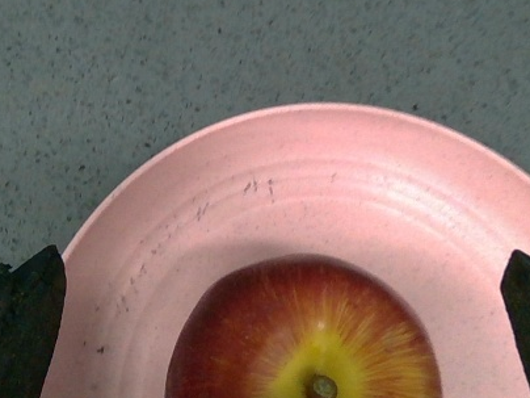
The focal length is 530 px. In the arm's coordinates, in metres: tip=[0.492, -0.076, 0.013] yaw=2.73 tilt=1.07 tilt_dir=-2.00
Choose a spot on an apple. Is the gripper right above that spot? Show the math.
Apple: at (302, 375)
Going straight down, the gripper lands at: (262, 318)
Error right in the picture ≈ 0.010 m
Error up in the picture ≈ -0.012 m
Picture right, in the arm's axes = (cos(yaw), sin(yaw)) = (cos(2.73), sin(2.73)) = (-0.916, 0.400)
Picture up, in the arm's axes = (-sin(yaw), cos(yaw)) = (-0.400, -0.916)
Move = error right × picture right + error up × picture up = 0.010 × (-0.916, 0.400) + (-0.012) × (-0.400, -0.916) = (-0.004, 0.015) m
Goal = tip + move = (0.492, -0.076) + (-0.004, 0.015) = (0.488, -0.061) m
Distance to move = √((-0.004)² + 0.015²) = 0.016 m
Lined up (within 0.02 m)? 0.016 < 0.02, so yes
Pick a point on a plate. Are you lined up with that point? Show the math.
Plate: at (386, 191)
Going straight down, the gripper lands at: (262, 318)
Error right in the picture ≈ 0.059 m
Error up in the picture ≈ 0.070 m
Picture right, in the arm's axes = (cos(yaw), sin(yaw)) = (cos(2.73), sin(2.73)) = (-0.916, 0.400)
Picture up, in the arm's axes = (-sin(yaw), cos(yaw)) = (-0.400, -0.916)
Move = error right × picture right + error up × picture up = 0.059 × (-0.916, 0.400) + 0.070 × (-0.400, -0.916) = (-0.082, -0.041) m
Goal = tip + move = (0.492, -0.076) + (-0.082, -0.041) = (0.410, -0.117) m
Distance to move = √((-0.082)² + (-0.041)²) = 0.092 m
Lined up (within 0.02 m)? 0.092 ≥ 0.02, so no
